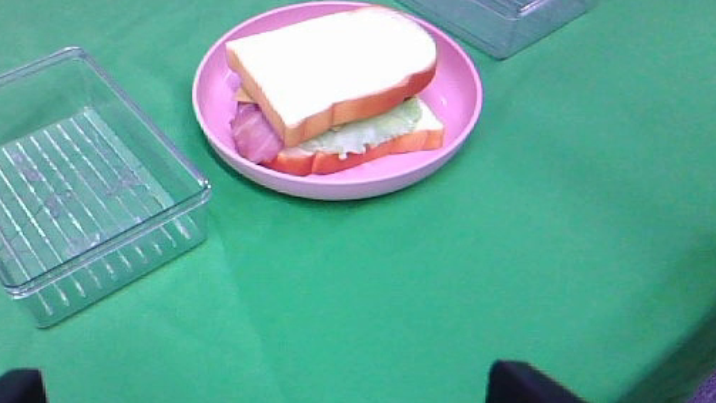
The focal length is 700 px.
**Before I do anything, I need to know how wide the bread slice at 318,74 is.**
~5.2 in

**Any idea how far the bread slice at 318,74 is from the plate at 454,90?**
~4.4 in

